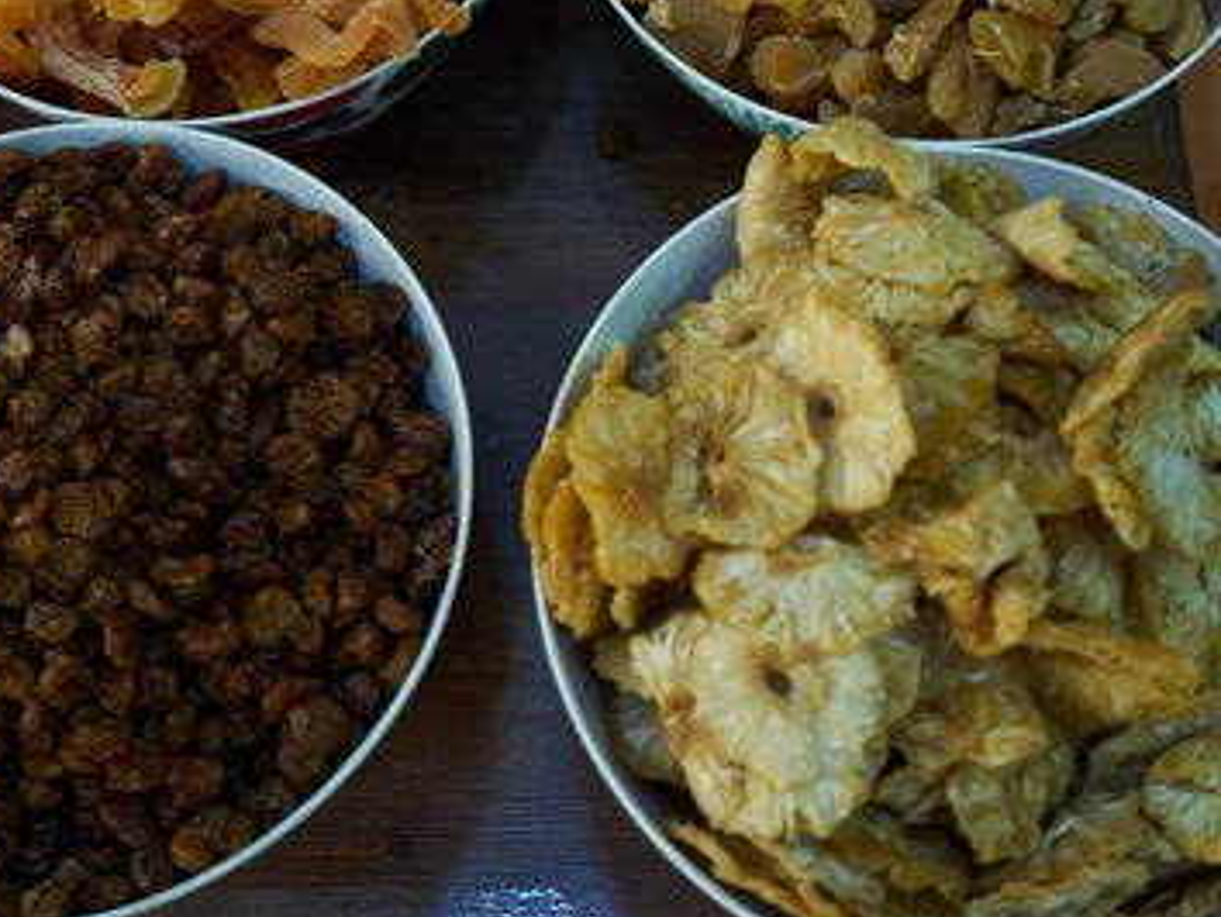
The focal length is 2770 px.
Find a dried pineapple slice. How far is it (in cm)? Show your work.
Location: (763, 729)
Opposite edges: (632, 642), (867, 791)
Apparent size = √((867 − 632)² + (791 − 642)²) = 278 px
Real size ≈ 6.7 cm
Distance from the camera = focal length × real size ÷ apparent size = 2770 × 6.7 ÷ 278 = 66.8 cm
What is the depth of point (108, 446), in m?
0.752
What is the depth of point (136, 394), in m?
0.763
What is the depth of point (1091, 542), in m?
0.689
